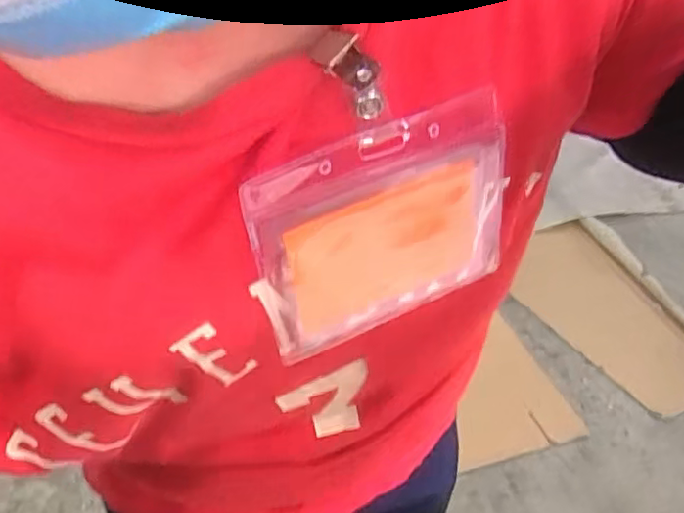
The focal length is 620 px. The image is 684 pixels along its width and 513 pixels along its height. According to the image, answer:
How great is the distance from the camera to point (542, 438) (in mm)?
1617

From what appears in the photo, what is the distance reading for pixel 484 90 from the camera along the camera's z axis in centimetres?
22.6

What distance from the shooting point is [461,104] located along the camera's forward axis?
0.222m

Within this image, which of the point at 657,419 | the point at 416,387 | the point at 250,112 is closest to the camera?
the point at 250,112

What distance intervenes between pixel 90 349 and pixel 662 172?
32.3cm

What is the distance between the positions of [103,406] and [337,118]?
136 millimetres

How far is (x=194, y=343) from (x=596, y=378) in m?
1.785

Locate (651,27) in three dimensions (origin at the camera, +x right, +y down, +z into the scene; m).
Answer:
(0.137, -0.101, 0.278)

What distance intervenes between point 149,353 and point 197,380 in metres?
0.033

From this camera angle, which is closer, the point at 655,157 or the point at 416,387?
the point at 416,387

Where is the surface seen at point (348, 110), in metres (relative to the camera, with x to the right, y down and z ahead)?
(0.002, -0.048, 0.204)

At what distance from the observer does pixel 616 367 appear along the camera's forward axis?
6.845 ft

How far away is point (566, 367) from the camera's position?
1847 mm

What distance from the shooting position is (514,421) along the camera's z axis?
5.397 feet

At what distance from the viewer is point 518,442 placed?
1.607 meters

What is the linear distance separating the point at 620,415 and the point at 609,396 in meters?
0.058

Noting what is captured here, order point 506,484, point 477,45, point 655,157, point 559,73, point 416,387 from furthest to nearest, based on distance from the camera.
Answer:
point 506,484 > point 655,157 > point 416,387 > point 559,73 > point 477,45

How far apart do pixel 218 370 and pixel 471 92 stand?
141 mm

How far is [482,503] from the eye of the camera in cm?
145.0

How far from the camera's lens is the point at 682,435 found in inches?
67.24

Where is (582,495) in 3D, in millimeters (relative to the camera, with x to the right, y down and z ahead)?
(576, 572, 1498)

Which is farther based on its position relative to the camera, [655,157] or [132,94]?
[655,157]
